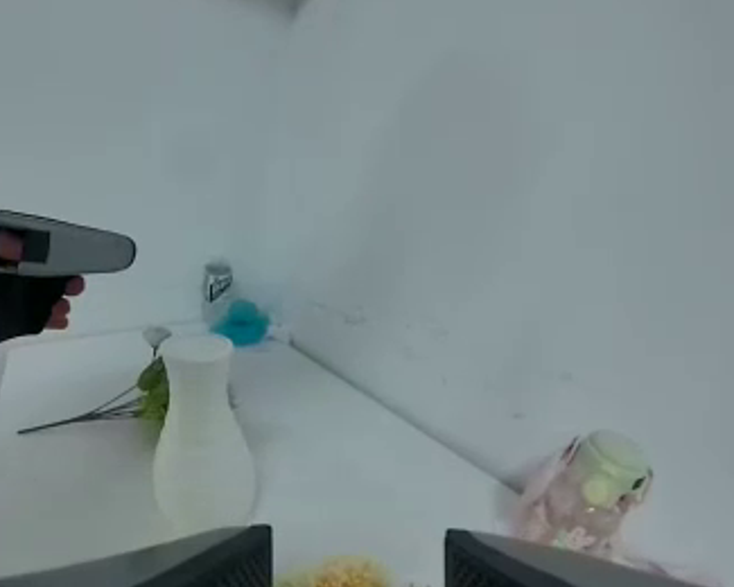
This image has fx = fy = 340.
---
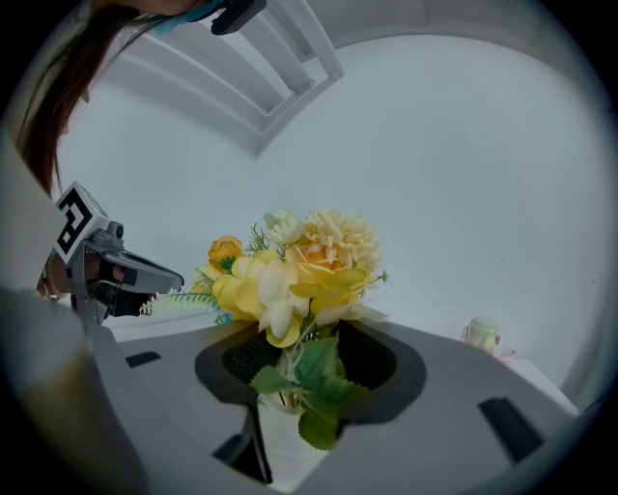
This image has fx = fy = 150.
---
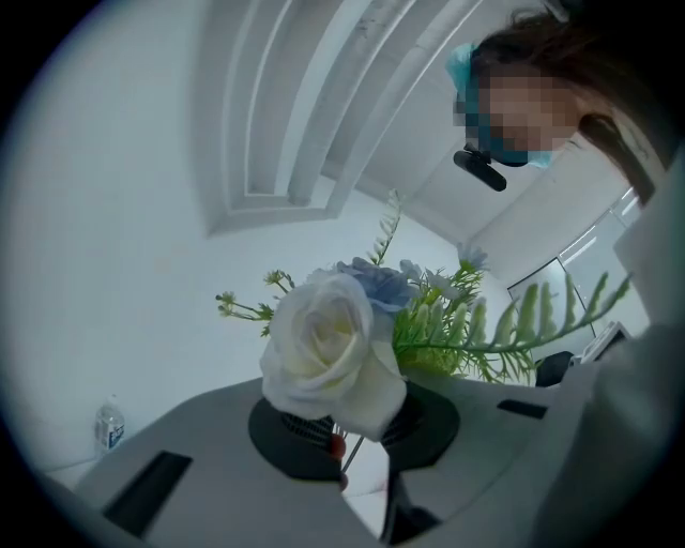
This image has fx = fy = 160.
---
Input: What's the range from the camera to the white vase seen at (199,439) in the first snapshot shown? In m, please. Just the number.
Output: 0.247
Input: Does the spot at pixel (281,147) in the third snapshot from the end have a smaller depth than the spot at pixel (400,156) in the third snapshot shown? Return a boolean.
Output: true
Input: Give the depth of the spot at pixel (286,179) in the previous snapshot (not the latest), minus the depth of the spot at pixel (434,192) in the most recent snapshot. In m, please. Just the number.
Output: -1.260
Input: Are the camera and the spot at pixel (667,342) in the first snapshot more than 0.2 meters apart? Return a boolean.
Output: true
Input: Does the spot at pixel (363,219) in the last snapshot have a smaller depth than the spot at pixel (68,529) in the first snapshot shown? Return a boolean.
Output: false
